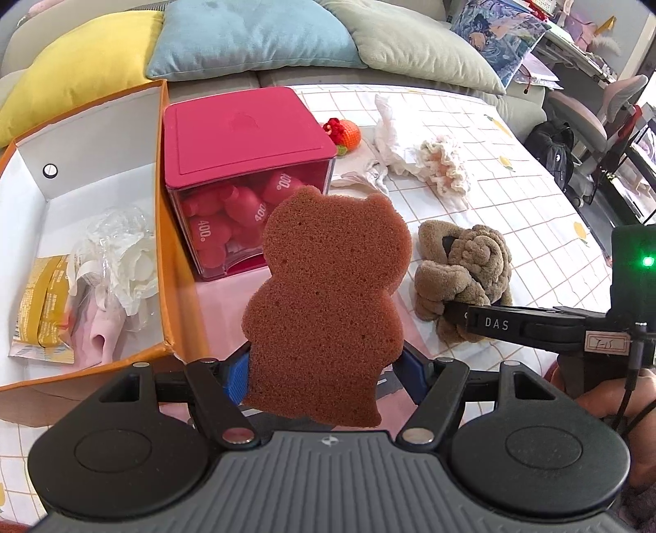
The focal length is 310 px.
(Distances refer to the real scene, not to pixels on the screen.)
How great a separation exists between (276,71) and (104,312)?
1.837 ft

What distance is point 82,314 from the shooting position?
21.7 centimetres

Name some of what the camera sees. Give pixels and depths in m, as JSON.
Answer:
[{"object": "orange-walled box", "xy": [164, 229], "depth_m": 0.158}, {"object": "brown bear-shaped sponge", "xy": [328, 295], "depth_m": 0.131}]

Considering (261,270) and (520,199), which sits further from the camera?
(520,199)

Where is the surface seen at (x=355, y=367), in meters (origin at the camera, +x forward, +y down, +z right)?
(0.124, 0.039, 0.011)

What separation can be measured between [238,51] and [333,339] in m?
0.543

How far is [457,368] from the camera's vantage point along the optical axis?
0.302ft

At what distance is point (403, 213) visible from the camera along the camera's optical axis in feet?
1.137

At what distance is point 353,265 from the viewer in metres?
0.134

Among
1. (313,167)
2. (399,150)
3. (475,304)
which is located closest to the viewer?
(313,167)

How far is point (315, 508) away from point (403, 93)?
0.627 m

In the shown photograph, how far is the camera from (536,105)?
2.637 feet

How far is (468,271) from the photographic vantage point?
0.848 ft

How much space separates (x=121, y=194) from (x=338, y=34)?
52.0 centimetres

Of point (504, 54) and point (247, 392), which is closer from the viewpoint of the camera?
point (247, 392)

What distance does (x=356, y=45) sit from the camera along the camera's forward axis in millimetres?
511

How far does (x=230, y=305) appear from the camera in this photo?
0.258 meters

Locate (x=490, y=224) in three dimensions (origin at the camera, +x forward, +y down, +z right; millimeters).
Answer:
(370, -68, 219)
